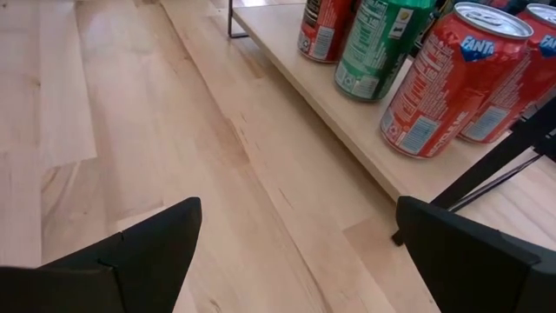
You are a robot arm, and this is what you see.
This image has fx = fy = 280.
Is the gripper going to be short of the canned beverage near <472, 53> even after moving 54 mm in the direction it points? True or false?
true
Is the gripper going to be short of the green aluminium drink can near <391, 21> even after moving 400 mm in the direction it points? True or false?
false
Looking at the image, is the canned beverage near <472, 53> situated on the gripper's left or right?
right
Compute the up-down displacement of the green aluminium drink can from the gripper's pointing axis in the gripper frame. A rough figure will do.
up: 83 mm
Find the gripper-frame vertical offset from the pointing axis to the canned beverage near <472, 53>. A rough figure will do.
up: 56 mm
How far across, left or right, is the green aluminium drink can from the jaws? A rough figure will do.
right: 91 mm
